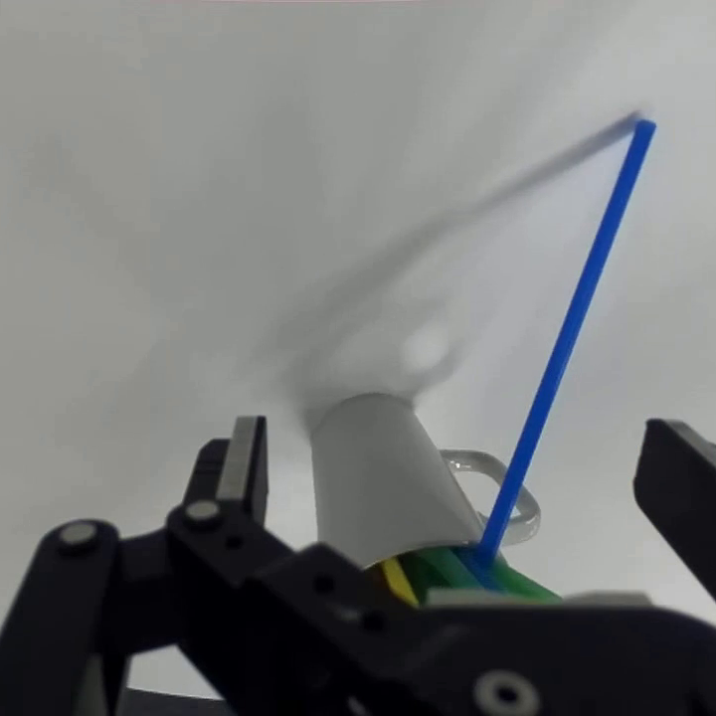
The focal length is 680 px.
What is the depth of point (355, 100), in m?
0.268
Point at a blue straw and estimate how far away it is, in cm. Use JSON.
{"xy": [645, 127], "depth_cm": 29.4}
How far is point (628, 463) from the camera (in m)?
0.468
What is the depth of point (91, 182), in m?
0.271
